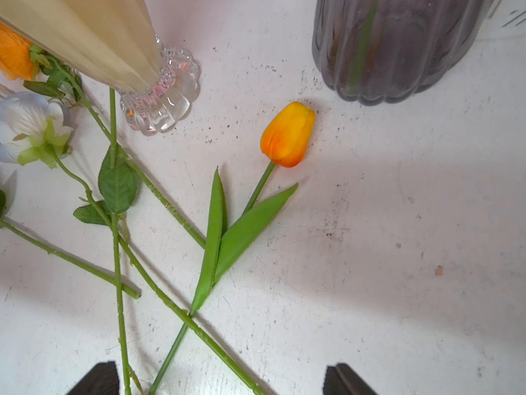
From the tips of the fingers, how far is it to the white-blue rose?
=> about 0.322 m
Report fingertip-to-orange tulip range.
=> about 0.159 m
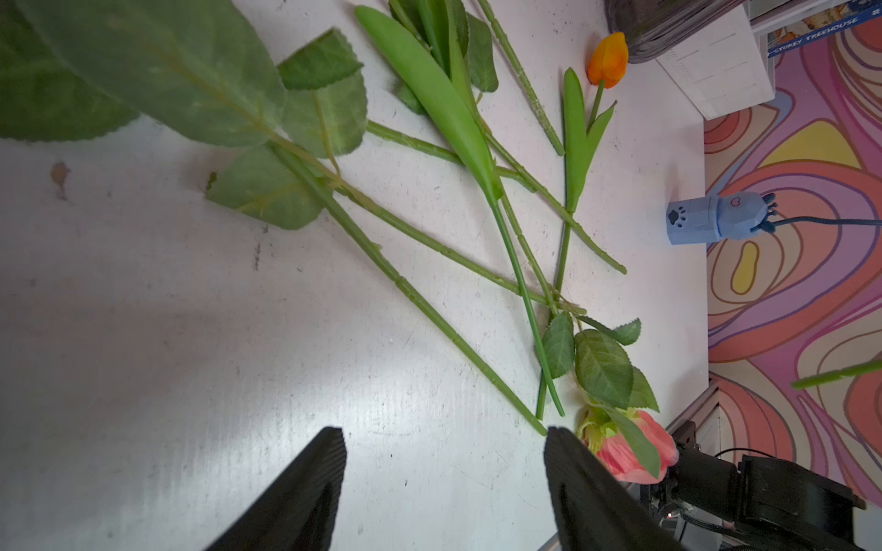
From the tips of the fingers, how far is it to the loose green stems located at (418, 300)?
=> about 0.084 m
